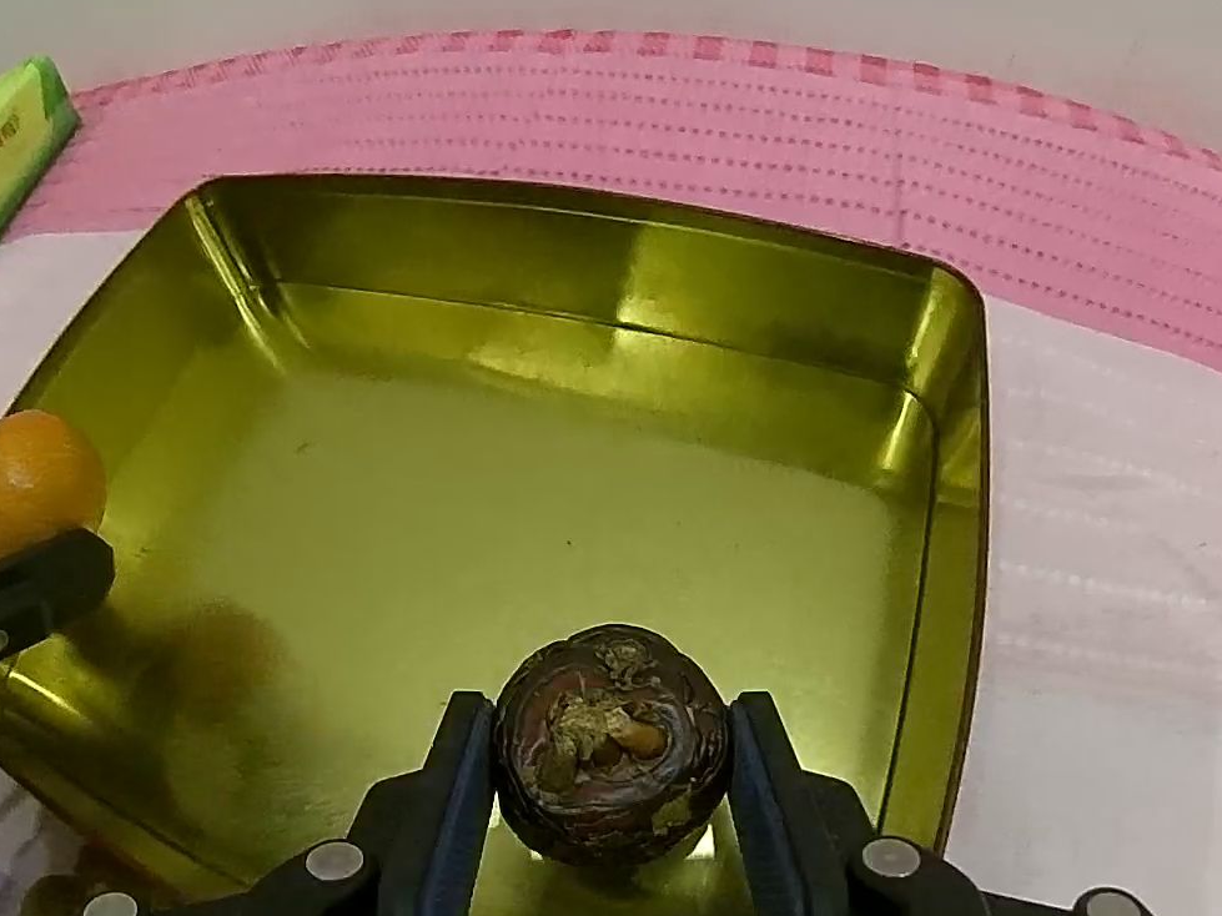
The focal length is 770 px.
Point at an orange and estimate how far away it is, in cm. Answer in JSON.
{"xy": [34, 477], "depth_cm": 12.9}
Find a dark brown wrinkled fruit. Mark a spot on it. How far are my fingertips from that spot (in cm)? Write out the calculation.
Where the fingertips would meet: pixel (613, 728), depth ≈ 12.9 cm
Dark brown wrinkled fruit: pixel (609, 725), depth ≈ 10.7 cm
Ahead = object depth − fingertip depth = 10.7 − 12.9 = -2.2 cm
Right of the fingertips ≈ -0.1 cm
Down from the fingertips ≈ -0.7 cm
Total distance = √(ahead² + right² + down²) = √((-2.2)² + (-0.1)² + (-0.7)²) = 2.3 cm
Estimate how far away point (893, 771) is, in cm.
15.3
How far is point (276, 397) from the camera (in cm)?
22.0
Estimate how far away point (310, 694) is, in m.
0.172
